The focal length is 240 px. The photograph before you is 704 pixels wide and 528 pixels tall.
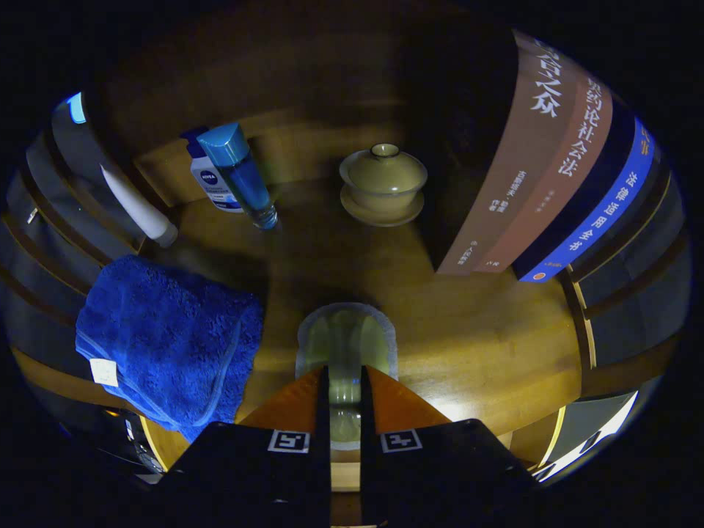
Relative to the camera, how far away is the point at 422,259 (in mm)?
216

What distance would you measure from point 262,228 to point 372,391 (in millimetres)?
215

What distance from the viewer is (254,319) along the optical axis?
0.176 meters

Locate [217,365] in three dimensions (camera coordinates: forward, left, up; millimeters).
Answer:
(136, 95, -81)

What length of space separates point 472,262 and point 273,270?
0.179m

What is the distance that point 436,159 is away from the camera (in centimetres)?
17.7

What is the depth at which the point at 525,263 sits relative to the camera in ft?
0.595

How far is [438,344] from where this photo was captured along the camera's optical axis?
0.175 m

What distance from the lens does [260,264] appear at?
22.4 cm

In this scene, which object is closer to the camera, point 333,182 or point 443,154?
point 443,154

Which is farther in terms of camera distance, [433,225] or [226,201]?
[226,201]

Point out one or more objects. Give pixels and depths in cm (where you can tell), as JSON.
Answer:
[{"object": "dark blue label", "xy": [210, 180], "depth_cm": 21.1}, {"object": "small translucent greenish packet", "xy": [346, 345]}, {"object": "wooden bench", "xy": [479, 345], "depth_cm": 17.0}]

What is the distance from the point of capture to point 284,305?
200mm

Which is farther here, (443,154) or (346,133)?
(346,133)

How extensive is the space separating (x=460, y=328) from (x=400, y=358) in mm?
58

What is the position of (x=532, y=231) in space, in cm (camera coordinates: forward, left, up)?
(13.7, -13.2, 2.9)

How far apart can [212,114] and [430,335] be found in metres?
0.322

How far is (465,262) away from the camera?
184 millimetres
